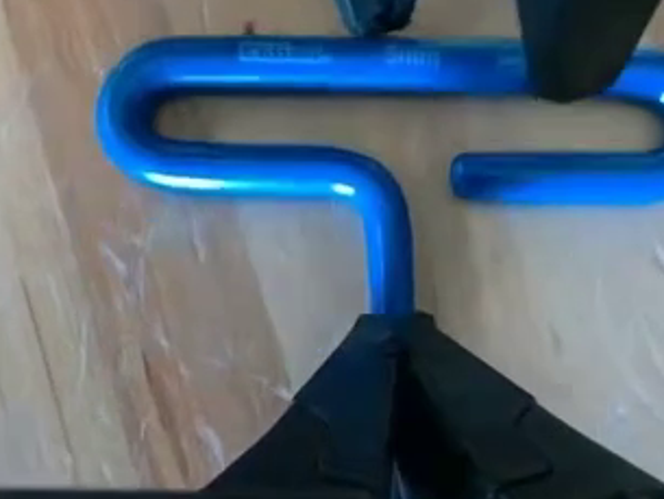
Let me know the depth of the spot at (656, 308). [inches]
roughly 5 in
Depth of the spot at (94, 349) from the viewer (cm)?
roughly 12 cm
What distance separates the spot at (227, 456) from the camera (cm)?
roughly 12 cm
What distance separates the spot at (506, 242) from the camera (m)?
roughly 0.12 m
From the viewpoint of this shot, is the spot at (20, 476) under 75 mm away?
nope
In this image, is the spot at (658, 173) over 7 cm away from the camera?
yep
